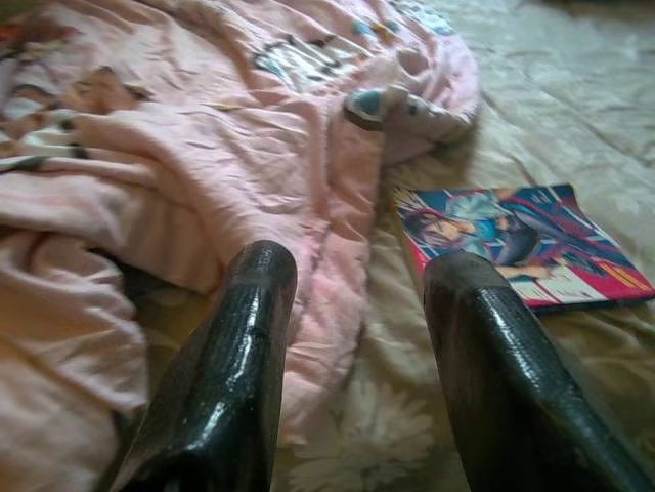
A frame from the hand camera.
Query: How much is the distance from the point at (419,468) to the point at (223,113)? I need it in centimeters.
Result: 33.7
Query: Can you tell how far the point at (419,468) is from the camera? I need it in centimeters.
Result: 31.5
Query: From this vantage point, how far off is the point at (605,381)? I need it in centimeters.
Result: 33.7
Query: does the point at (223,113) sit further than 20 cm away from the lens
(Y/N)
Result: Y.
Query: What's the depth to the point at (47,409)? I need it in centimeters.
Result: 20.1
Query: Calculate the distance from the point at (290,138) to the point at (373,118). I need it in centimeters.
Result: 7.9
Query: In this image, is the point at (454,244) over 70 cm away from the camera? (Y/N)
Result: N.
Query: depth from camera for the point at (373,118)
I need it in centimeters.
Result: 37.8
